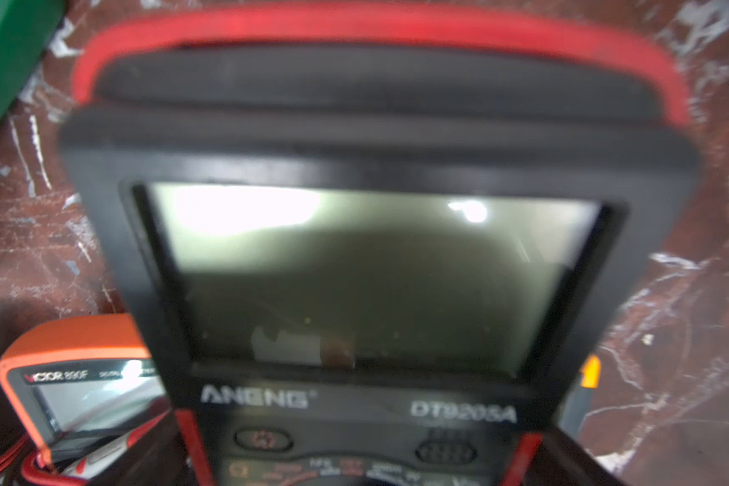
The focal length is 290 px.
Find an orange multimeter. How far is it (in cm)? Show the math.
Position in the image: (76, 373)
Edge pixels: (50, 321), (112, 438)
Size in pixels = √((112 - 50)² + (438 - 321)²) = 132 px
Physical size ≈ 5.9 cm
Distance from the camera = focal length · physical size / size in pixels = 290 · 5.9 / 132 = 13.0 cm
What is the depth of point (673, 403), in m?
0.189
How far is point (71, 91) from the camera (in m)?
0.133
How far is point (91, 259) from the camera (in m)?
0.155
